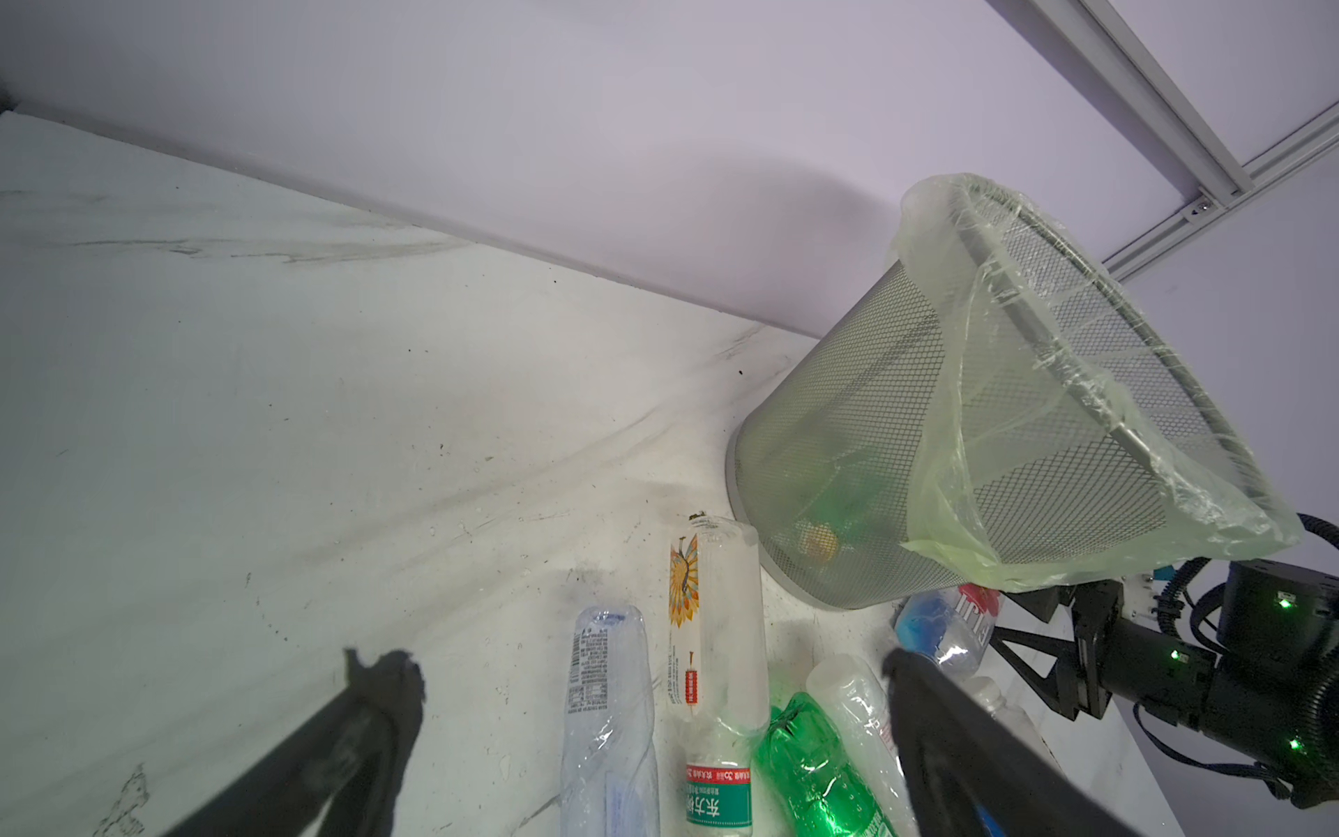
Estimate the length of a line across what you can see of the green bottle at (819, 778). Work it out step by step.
True size ≈ 5.3 cm
Edges: (782, 801), (849, 762)
Apparent size = √((849 − 782)² + (801 − 762)²) = 78 px
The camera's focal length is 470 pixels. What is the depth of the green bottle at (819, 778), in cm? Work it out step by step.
Distance from the camera = focal length × true size ÷ apparent size = 470 × 5.3 ÷ 78 = 31.9 cm
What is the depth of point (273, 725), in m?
0.243
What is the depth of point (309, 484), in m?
0.304
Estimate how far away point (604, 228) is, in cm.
52.2
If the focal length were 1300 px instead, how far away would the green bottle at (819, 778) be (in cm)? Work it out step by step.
Distance from the camera = focal length × true size ÷ apparent size = 1300 × 5.3 ÷ 78 = 88.3 cm
